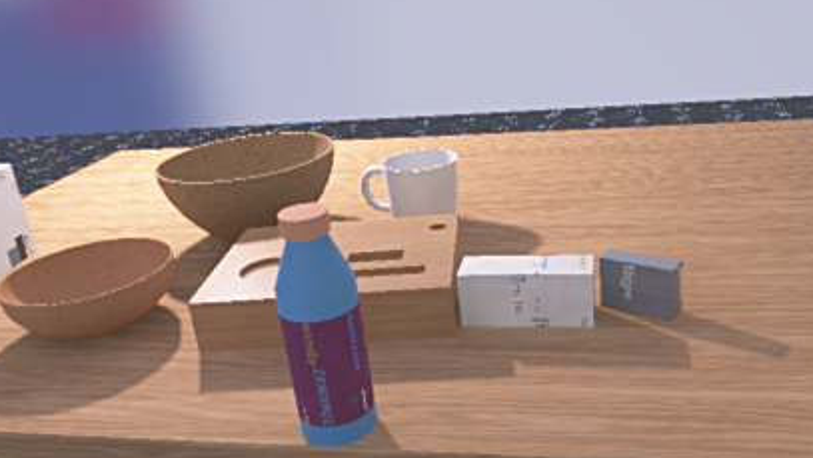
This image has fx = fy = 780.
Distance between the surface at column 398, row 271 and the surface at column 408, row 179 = 175 millimetres
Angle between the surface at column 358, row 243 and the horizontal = 1°
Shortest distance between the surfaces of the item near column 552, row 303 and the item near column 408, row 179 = 172 millimetres
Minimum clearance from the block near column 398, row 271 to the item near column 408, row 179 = 52 millimetres
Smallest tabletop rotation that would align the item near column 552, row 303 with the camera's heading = 74°
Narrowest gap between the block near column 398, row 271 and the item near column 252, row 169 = 25 millimetres
